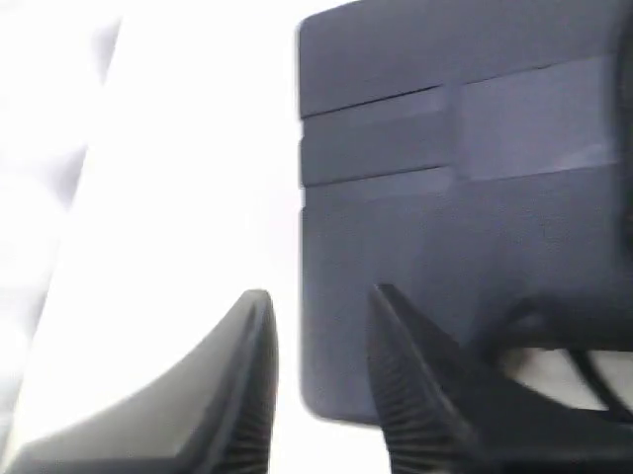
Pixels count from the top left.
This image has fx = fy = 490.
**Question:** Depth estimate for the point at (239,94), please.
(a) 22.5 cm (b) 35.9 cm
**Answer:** b

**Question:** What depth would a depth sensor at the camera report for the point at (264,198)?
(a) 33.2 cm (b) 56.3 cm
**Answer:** a

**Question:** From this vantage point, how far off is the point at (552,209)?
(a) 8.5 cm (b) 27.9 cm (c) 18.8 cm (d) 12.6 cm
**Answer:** c

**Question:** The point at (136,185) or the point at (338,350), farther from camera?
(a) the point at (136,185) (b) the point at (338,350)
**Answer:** a

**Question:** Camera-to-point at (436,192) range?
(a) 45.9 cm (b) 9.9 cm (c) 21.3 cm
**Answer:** c

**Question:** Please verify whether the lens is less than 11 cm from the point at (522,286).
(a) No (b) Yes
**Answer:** a

